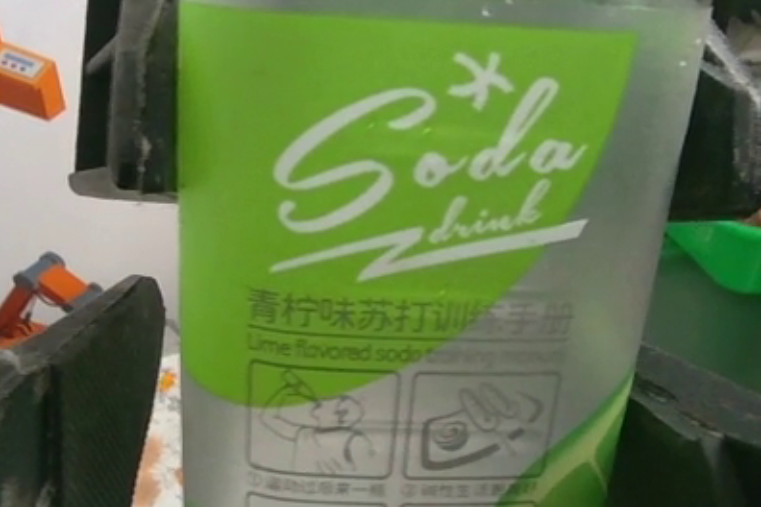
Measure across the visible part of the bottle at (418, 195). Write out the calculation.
Real size ≈ 4.5 cm
Edge pixels: (179, 195), (667, 195)
Size in pixels = 667 - 179 = 488 px
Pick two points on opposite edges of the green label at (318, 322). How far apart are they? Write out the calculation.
Real size ≈ 3.6 cm
Edge pixels: (183, 319), (556, 328)
Size in pixels = √((556 - 183)² + (328 - 319)²) = 373 px
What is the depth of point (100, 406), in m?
0.115
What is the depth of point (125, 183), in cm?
6.8
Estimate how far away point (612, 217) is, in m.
0.068
